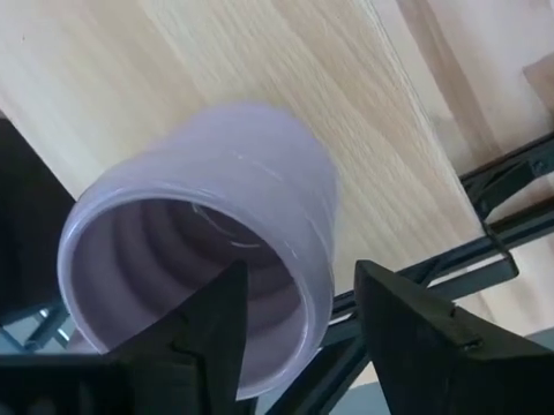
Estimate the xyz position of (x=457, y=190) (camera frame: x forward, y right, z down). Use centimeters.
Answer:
(18.9, 9.0, -0.8)

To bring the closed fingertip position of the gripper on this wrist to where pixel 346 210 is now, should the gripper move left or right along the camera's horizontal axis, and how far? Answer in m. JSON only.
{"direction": "right", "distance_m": 0.030}

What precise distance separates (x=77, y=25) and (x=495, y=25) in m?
0.285

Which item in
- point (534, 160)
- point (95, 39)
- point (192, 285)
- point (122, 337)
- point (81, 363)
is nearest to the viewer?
point (81, 363)

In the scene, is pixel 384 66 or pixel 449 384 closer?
pixel 449 384

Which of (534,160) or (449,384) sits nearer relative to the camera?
(449,384)

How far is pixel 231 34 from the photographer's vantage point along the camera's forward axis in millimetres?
175

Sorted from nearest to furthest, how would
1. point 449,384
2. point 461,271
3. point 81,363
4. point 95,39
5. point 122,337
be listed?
1. point 81,363
2. point 449,384
3. point 122,337
4. point 95,39
5. point 461,271

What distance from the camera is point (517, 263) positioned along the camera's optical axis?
34.8 centimetres

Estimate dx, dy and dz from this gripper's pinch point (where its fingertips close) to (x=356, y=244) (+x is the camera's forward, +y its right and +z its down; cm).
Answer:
(10.2, 3.7, 0.2)

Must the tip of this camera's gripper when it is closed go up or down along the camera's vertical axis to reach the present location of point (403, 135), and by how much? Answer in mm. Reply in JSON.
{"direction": "up", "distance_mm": 54}

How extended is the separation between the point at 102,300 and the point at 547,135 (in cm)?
34.7

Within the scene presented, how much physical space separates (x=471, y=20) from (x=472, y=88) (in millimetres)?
50

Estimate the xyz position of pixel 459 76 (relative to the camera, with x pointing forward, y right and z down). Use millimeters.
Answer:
(300, 145, -104)

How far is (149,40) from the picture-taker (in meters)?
0.181

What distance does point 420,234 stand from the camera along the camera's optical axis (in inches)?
7.92

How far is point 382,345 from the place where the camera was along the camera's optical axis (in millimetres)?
85

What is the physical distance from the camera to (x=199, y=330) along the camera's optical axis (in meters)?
0.065

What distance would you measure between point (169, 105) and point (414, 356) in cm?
16.9

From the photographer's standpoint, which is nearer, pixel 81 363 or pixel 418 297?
pixel 81 363

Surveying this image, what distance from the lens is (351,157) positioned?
0.190 m

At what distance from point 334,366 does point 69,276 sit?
0.184 meters

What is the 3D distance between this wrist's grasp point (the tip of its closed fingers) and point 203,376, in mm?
56

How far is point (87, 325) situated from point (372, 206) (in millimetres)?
144

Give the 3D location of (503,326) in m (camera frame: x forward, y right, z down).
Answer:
(0.382, 0.230, 0.121)

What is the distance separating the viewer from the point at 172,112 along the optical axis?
7.65 inches

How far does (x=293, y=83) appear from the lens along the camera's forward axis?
0.180m
